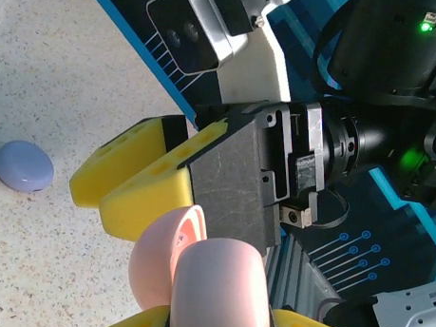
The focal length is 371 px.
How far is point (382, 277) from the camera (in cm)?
75.9
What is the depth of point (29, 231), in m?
0.308
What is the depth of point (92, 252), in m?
0.349
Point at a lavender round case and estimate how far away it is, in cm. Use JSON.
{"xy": [23, 166], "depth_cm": 31.2}
